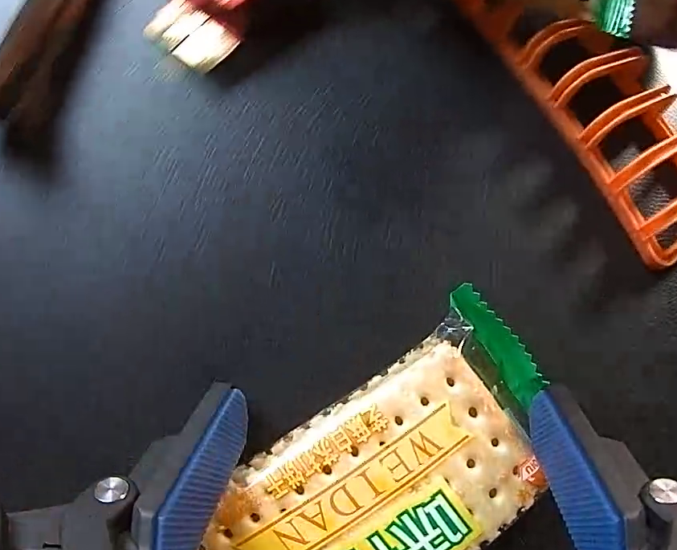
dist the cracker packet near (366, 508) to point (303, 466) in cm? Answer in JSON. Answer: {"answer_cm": 1.7}
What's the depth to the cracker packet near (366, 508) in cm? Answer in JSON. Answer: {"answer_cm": 10.2}
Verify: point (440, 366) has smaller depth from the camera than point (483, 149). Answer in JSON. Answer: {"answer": true}
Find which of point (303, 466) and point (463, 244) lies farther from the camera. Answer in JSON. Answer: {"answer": "point (463, 244)"}
